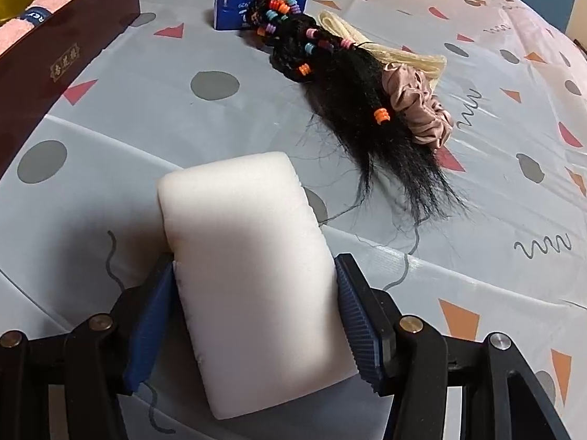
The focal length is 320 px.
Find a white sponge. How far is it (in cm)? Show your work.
Pixel: (255, 268)
Endpoints: (180, 300), (333, 261)
Size in the image = √((333 - 180)² + (300 - 261)²) = 158 px
Physical size ≈ 5.5 cm
Depth = focal length · physical size / size in the image = 320 · 5.5 / 158 = 11.1 cm
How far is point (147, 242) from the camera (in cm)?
12.5
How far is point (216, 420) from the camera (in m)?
0.084
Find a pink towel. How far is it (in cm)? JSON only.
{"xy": [46, 4], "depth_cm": 20.3}
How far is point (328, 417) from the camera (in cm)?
8.7
